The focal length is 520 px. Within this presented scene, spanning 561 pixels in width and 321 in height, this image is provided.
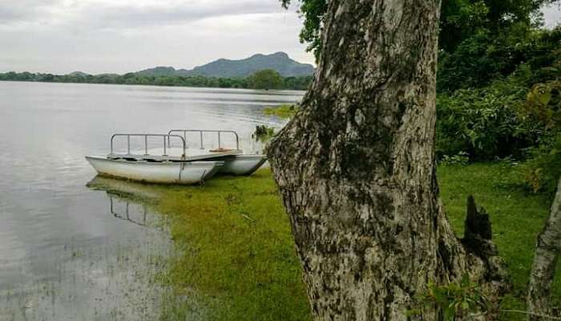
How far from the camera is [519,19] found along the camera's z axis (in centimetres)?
2683

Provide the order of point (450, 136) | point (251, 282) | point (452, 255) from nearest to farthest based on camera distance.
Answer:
1. point (452, 255)
2. point (251, 282)
3. point (450, 136)

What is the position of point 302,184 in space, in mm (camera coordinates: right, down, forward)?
(139, 149, 3311)

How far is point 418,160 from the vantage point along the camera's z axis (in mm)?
3148

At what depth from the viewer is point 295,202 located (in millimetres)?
3365

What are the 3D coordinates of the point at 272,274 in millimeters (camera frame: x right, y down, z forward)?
(-137, 1855, 8508)

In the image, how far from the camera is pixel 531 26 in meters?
25.9

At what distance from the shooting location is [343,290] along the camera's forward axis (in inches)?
125

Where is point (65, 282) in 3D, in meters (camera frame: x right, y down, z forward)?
(-3.68, 2.08, 8.97)

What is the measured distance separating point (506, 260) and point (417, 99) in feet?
19.4

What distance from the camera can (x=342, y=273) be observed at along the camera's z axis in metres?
3.17

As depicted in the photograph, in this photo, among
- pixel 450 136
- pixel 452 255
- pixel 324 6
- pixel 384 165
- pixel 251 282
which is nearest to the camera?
pixel 384 165

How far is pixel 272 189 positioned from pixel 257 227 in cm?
429

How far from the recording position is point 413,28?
10.2ft

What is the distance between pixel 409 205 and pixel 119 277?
23.7 feet

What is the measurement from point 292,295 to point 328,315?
445cm

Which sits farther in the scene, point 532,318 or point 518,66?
point 518,66

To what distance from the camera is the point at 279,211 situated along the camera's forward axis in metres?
12.9

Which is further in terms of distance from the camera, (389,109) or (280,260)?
(280,260)

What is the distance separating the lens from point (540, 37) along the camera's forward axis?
56.1 feet

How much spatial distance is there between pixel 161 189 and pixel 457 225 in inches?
392

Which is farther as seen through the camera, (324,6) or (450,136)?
(324,6)

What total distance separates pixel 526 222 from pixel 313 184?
830 centimetres
